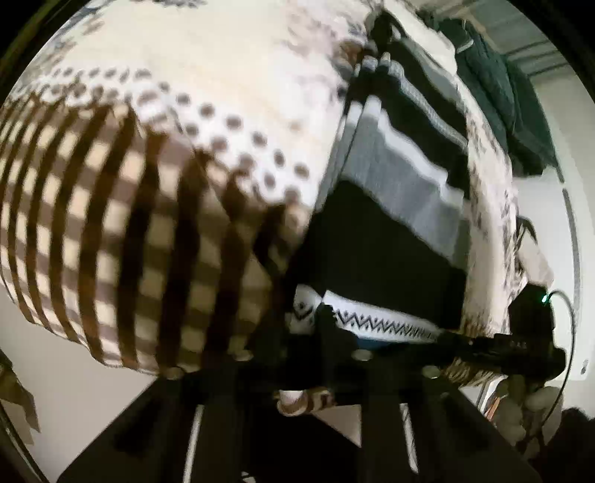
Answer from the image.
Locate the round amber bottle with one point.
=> I can't see the round amber bottle here.
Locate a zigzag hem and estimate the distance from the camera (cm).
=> column 384, row 324, 16.7 centimetres
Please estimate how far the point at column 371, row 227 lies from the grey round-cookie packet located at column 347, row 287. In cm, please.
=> I can't find the grey round-cookie packet in this picture.
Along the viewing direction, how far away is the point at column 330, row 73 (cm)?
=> I'd say 18.5 centimetres.
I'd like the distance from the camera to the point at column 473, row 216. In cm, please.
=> It's roughly 30.9 centimetres from the lens.
